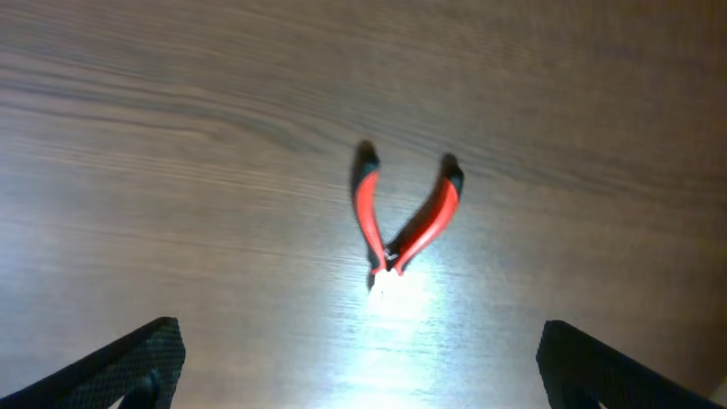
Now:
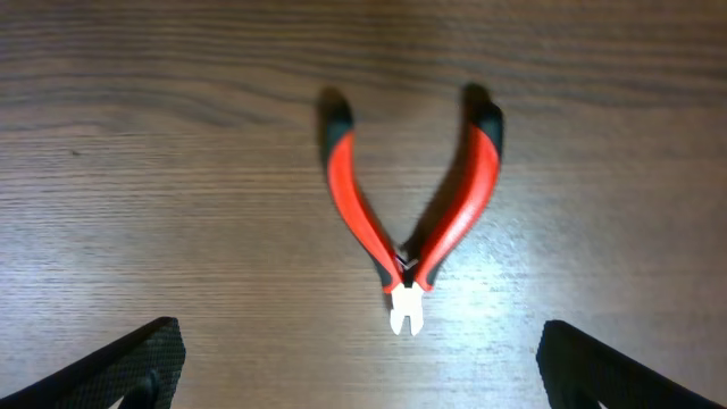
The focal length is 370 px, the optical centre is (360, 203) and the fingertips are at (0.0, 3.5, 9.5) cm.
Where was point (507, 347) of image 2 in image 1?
[439, 322]
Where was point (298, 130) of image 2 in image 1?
[341, 161]
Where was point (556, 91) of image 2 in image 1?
[493, 166]
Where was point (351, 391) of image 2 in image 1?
[328, 345]
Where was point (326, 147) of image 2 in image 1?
[359, 176]
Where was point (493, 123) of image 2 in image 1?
[458, 179]
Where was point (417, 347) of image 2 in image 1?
[380, 316]
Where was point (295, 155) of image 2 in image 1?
[333, 175]
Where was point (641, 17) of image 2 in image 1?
[540, 136]
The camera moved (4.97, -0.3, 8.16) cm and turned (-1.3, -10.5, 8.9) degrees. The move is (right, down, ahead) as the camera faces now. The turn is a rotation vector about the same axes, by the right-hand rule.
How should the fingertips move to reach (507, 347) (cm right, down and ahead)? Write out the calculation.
Same point in image 1: (439, 322)
Lens distortion: small
Corrected for the turn = (439, 322) rotated by (1.3, 10.5, -8.9) degrees = (531, 300)
Shift in y = 300 - 347 = -47 px
Pixels from centre = 300 - 203 = 97 px
Depth = (focal length * move down - pixels from centre * move ahead) / shift = (370 * (-0.3) - 97 * 8.16) / (-47) = (-111 - 791.52) / (-47) = -902.52 / (-47) = 19.2 cm
Right of the camera = (x - centre x) * depth / focal length = (507 - 360) * 19.2 / 370 = 7.6 cm
Down from the camera = (y - centre y) * depth / focal length = (347 - 203) * 19.2 / 370 = 7.5 cm
Offset = (right, down, depth) - fingertips = (7.6, 7.5, 19.2) - (0.0, 3.5, 9.5) = (7.6, 4.0, 9.7) cm
If I closed now, would that point be between the fingertips? no
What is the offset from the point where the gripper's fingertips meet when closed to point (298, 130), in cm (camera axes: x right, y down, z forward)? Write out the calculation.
Same point in image 1: (341, 161)
Lens distortion: small
Corrected for the turn = (341, 161) rotated by (1.3, 10.5, -8.9) degrees = (402, 150)
Shift in x = 402 - 298 = 104 px
Pixels from centre = 402 - 360 = 42 px
Depth = (focal length * move right - pixels from centre * move ahead) / shift = (370 * 4.97 - 42 * 8.16) / 104 = (1838.9 - 342.72) / 104 = 1496.18 / 104 = 14.4 cm
Right of the camera = (x - centre x) * depth / focal length = (298 - 360) * 14.4 / 370 = -2.4 cm
Down from the camera = (y - centre y) * depth / focal length = (130 - 203) * 14.4 / 370 = -2.8 cm
Offset = (right, down, depth) - fingertips = (-2.4, -2.8, 14.4) - (0.0, 3.5, 9.5) = (-2.4, -6.3, 4.9) cm
If I closed now, would that point be between the fingertips? no
